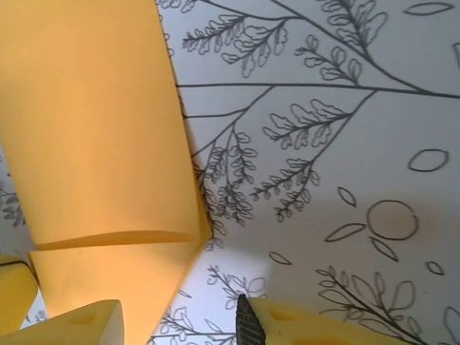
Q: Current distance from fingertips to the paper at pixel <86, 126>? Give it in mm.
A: 64 mm
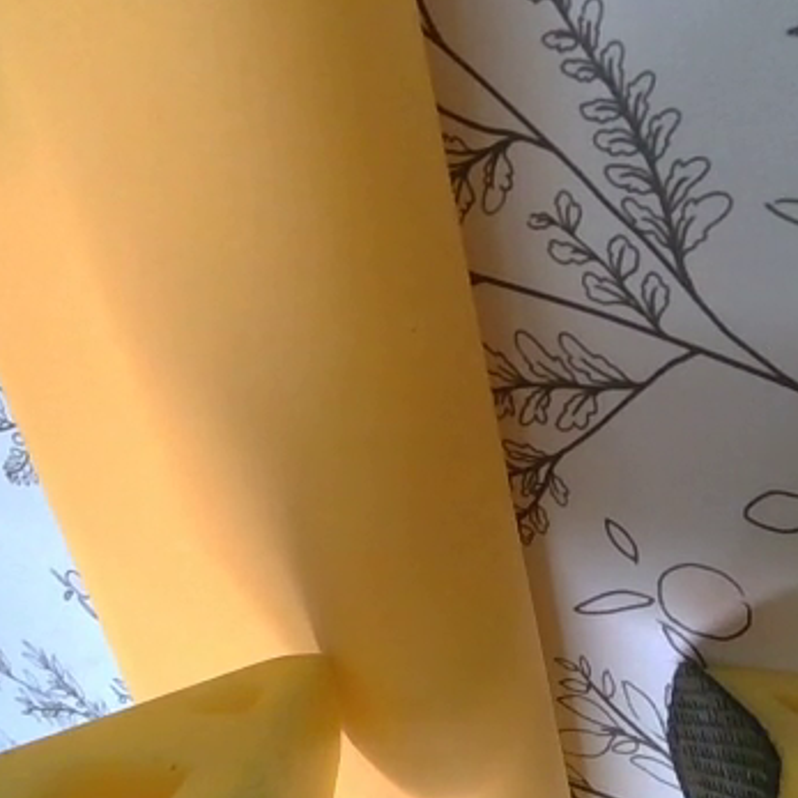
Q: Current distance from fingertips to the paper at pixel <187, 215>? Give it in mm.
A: 58 mm
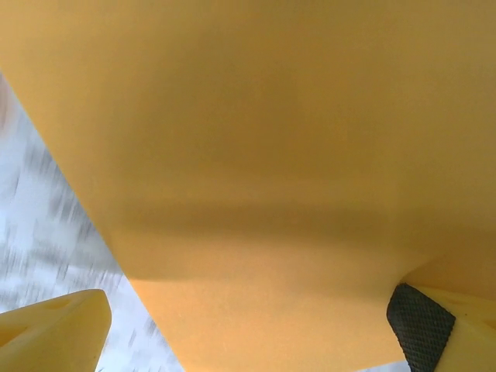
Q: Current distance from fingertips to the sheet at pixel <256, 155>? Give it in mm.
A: 45 mm
